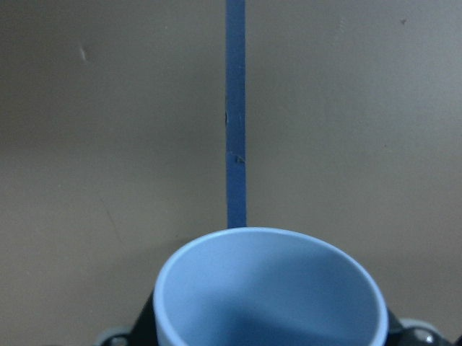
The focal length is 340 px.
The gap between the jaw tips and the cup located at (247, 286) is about 1.1 inches.
